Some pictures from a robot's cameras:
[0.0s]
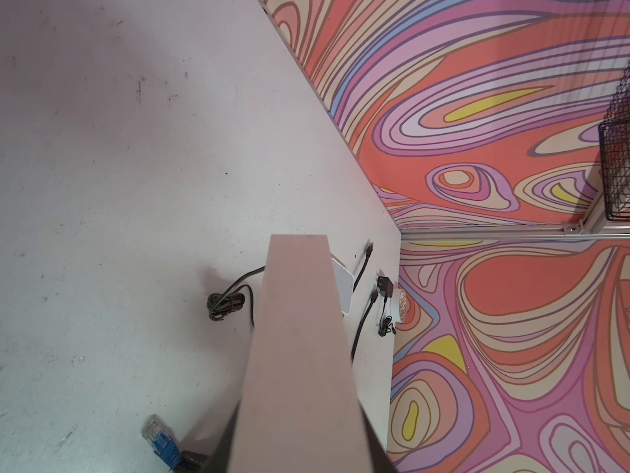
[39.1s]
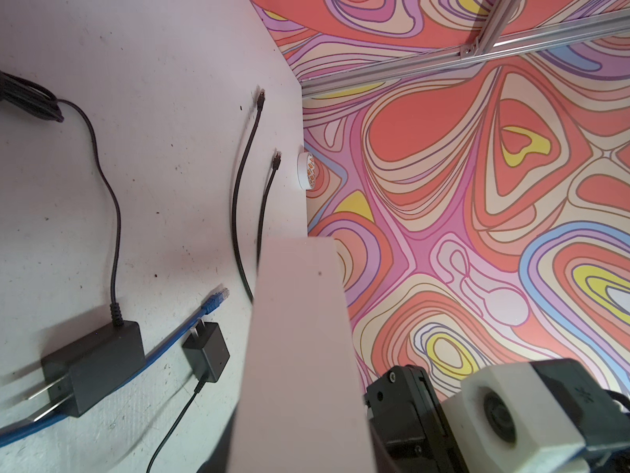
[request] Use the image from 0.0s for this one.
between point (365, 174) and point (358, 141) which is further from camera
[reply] point (365, 174)
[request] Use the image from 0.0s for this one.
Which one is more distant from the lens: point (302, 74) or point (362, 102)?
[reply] point (362, 102)
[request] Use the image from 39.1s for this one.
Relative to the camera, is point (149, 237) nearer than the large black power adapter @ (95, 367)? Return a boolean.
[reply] False
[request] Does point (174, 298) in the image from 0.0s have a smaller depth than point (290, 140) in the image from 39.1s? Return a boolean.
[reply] True
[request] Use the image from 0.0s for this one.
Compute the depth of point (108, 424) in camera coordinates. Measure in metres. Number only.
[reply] 0.184
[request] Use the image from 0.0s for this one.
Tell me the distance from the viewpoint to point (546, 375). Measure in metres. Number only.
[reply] 0.673
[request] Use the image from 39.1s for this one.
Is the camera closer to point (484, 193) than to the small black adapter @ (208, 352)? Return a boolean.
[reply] False
